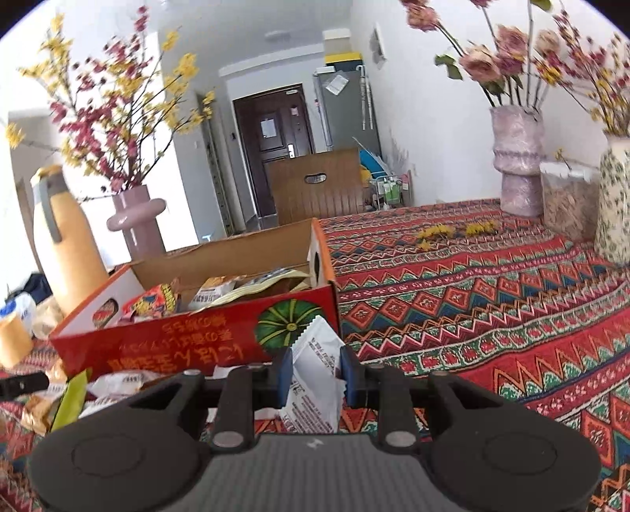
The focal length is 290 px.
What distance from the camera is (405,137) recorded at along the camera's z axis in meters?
1.801

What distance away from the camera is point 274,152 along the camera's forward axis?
4.430 meters

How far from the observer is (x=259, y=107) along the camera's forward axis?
159.25 inches

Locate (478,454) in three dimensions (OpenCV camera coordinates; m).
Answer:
(0.033, 0.034, 0.045)

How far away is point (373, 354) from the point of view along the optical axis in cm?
23.9

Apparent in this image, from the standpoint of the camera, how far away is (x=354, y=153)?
3.687 feet

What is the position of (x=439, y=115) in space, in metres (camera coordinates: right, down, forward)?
(0.585, -0.804, 1.132)

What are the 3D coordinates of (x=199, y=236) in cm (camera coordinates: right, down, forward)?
(-121.6, -50.2, 284.6)

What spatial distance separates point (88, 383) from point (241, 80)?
479.8 cm

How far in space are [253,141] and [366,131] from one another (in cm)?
233.2

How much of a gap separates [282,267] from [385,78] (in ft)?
7.193

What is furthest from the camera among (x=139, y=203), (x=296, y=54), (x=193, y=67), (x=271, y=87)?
(x=271, y=87)

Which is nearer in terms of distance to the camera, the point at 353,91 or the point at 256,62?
the point at 353,91

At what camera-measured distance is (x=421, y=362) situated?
0.713 feet

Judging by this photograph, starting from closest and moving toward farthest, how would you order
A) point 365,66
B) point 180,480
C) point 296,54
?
point 180,480 → point 365,66 → point 296,54

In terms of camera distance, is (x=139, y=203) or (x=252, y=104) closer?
(x=139, y=203)

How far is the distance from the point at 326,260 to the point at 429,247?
0.782 feet

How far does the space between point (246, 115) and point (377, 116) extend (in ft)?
8.355

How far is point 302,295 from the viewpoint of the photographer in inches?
8.54

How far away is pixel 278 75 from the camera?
3630 mm

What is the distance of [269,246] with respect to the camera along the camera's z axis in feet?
1.413

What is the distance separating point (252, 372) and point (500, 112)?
0.643 m

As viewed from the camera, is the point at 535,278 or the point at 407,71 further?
the point at 407,71
